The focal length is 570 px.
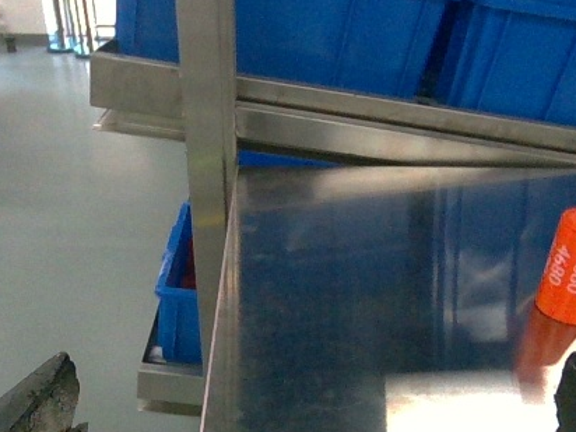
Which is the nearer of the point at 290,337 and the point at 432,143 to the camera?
the point at 290,337

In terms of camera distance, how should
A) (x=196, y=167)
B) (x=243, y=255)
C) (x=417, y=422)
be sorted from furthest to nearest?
(x=196, y=167), (x=243, y=255), (x=417, y=422)

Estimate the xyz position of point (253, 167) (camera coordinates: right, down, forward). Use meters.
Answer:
(-0.046, -0.064, 0.745)

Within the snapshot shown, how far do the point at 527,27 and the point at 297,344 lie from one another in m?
0.57

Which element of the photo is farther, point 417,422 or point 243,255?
point 243,255

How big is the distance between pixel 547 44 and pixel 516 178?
0.634 ft

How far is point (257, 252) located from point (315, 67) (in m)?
0.39

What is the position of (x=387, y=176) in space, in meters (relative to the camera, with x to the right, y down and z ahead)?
(0.125, -0.049, 0.725)

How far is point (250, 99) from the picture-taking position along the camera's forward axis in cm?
77.1

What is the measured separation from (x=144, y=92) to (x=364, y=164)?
1.003 ft

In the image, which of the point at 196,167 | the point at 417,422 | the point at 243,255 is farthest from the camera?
the point at 196,167

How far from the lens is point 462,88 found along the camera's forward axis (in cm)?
80.9

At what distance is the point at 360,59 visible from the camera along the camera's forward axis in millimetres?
833

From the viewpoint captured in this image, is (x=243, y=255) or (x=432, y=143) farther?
(x=432, y=143)

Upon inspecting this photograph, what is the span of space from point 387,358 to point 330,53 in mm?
533

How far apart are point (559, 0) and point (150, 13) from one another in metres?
0.53

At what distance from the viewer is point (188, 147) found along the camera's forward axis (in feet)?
2.39

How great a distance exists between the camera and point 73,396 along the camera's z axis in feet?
0.32

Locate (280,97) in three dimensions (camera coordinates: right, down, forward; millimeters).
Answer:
(-12, -159, 767)

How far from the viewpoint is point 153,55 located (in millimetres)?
789

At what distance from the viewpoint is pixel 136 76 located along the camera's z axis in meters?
0.73

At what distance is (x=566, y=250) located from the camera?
17.19 inches

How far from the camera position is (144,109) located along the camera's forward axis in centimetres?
75.1
